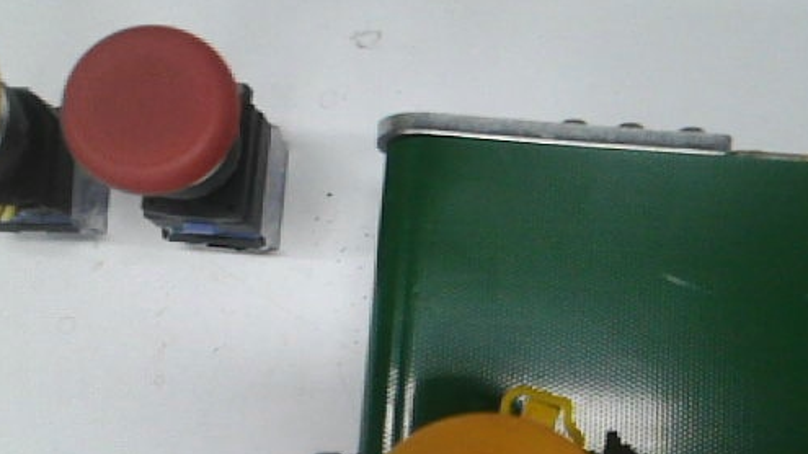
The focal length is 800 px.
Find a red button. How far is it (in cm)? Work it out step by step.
Location: (150, 102)
Endpoints: (62, 110), (239, 110)
Size in the image = 239 - 62 = 177 px
True size ~ 3.7 cm
Depth = focal length * true size / size in the image = 800 * 3.7 / 177 = 16.7 cm
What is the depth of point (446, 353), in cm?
17.9
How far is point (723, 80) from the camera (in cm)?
26.0
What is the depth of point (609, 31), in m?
0.261
